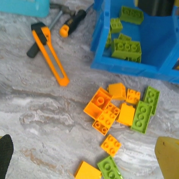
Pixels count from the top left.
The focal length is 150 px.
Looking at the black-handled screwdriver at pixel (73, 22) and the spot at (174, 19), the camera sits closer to the spot at (174, 19).
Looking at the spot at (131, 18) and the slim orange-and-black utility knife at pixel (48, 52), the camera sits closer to the slim orange-and-black utility knife at pixel (48, 52).
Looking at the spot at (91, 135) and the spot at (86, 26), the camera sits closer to the spot at (91, 135).
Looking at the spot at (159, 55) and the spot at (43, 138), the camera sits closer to the spot at (43, 138).
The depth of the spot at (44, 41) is 0.308 m.
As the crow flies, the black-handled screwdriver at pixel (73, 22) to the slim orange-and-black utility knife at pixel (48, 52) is 0.097 m.
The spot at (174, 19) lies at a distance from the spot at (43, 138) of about 0.345 m.
